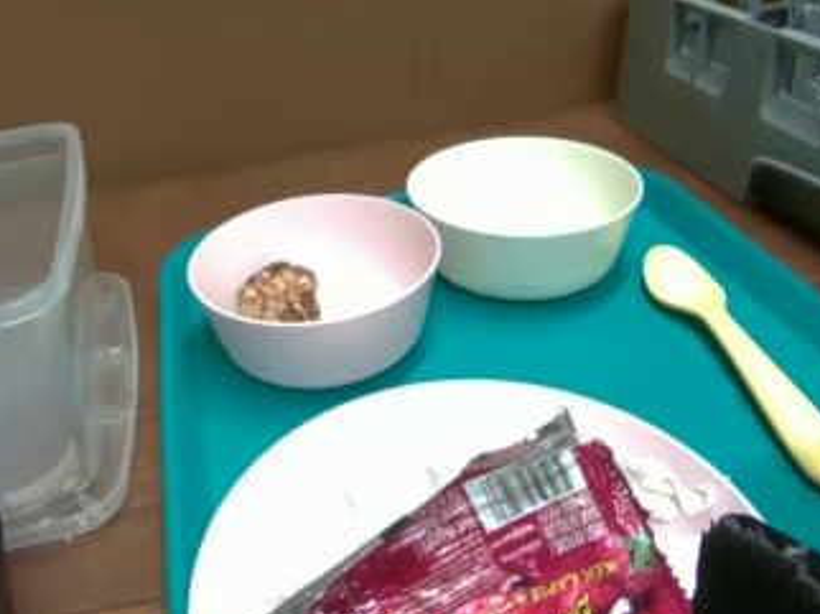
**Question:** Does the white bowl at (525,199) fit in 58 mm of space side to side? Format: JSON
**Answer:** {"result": false}

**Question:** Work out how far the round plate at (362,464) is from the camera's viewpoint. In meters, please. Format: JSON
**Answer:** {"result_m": 0.309}

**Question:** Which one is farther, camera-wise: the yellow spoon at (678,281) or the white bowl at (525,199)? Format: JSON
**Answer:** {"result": "white bowl"}

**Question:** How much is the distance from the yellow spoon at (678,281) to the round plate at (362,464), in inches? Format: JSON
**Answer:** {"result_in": 7.5}

